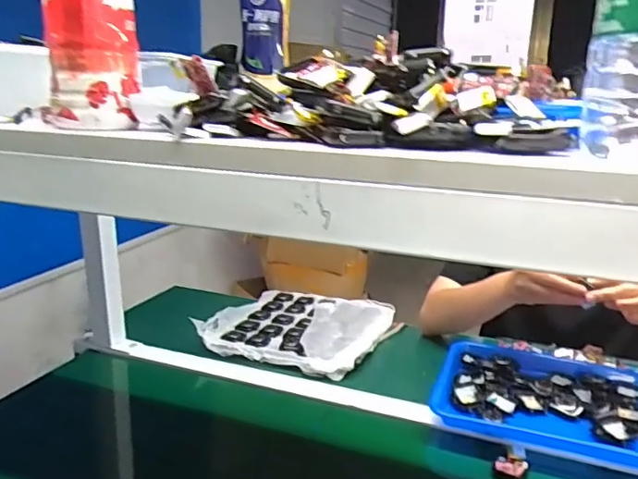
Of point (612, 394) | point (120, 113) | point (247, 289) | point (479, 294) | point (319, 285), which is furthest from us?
point (247, 289)

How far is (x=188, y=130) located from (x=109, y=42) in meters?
0.095

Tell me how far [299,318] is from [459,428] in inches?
15.64

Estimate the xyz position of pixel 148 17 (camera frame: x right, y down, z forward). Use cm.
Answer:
(-46.9, -61.1, 154.0)

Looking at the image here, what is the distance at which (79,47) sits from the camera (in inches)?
15.44

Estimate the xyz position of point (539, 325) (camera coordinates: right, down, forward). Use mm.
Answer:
(400, 157, 1018)

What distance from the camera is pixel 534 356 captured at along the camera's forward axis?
2.957 feet

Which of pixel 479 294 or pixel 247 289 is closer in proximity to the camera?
pixel 479 294

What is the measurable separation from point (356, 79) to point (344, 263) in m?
1.766

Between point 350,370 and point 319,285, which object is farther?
point 319,285

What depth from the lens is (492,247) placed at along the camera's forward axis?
0.321m

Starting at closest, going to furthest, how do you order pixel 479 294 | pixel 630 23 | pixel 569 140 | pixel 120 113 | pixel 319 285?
pixel 630 23, pixel 569 140, pixel 120 113, pixel 479 294, pixel 319 285

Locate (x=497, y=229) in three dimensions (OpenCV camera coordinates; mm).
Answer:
(101, -5, 315)

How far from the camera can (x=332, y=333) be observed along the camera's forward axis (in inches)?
39.00

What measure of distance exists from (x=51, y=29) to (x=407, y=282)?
2351mm

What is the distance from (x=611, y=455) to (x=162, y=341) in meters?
0.794

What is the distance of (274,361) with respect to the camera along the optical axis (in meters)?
0.928

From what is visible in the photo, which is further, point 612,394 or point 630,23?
point 612,394

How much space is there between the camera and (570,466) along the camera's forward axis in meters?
0.682

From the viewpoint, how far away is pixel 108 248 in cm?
93.0

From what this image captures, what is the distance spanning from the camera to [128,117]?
1.361 ft

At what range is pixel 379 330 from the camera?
1022 mm

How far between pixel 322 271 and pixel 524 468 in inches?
57.50
